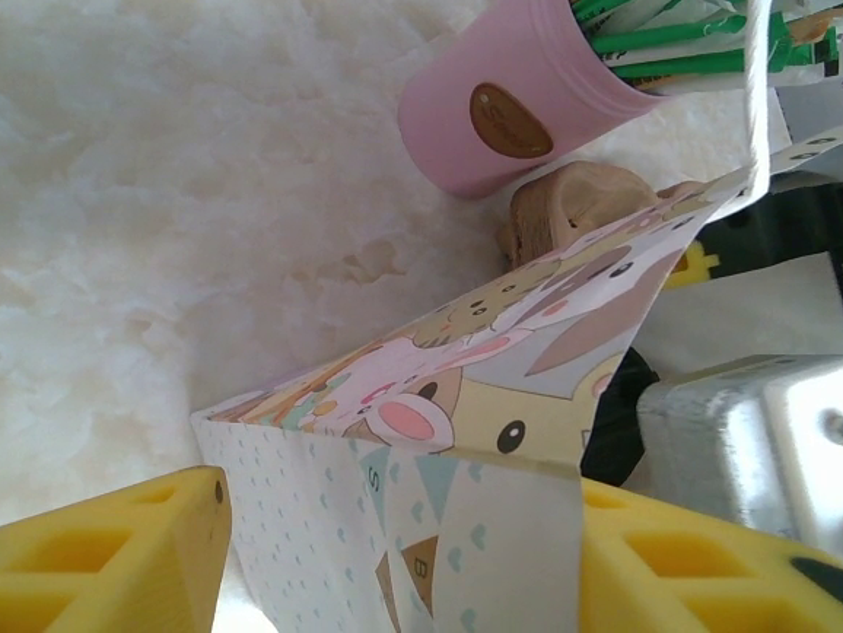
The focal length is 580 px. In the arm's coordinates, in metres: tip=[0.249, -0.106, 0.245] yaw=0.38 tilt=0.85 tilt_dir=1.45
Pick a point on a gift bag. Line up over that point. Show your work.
Gift bag: pixel (404, 487)
Spot straight below the gripper: (160, 457)
Gap right in the picture: about 0.008 m
Gap up in the picture: about 0.001 m
Picture right, in the arm's axes = (cos(yaw), sin(yaw)) = (cos(0.38), sin(0.38)) = (0.929, 0.371)
Picture up, in the arm's axes = (-sin(yaw), cos(yaw)) = (-0.371, 0.929)
Move = gap right * picture right + gap up * picture up = 0.008 * (0.929, 0.371) + 0.001 * (-0.371, 0.929) = (0.007, 0.004) m
New position = tip + move = (0.249, -0.106) + (0.007, 0.004) = (0.256, -0.102) m
Distance to move = sqrt(0.007^2 + 0.004^2) = 0.008 m
Lined up to begin with (within 0.02 m)? 0.008 < 0.02, so yes
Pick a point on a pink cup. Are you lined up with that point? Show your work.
Pink cup: pixel (521, 92)
Spot straight below the gripper: (160, 457)
Gap right in the picture: about 0.151 m
Gap up in the picture: about 0.191 m
Picture right, in the arm's axes = (cos(yaw), sin(yaw)) = (cos(0.38), sin(0.38)) = (0.929, 0.371)
Picture up, in the arm's axes = (-sin(yaw), cos(yaw)) = (-0.371, 0.929)
Move = gap right * picture right + gap up * picture up = 0.151 * (0.929, 0.371) + 0.191 * (-0.371, 0.929) = (0.069, 0.233) m
New position = tip + move = (0.249, -0.106) + (0.069, 0.233) = (0.318, 0.127) m
Distance to move = sqrt(0.069^2 + 0.233^2) = 0.243 m
Lined up (within 0.02 m)? 0.243 >= 0.02, so no
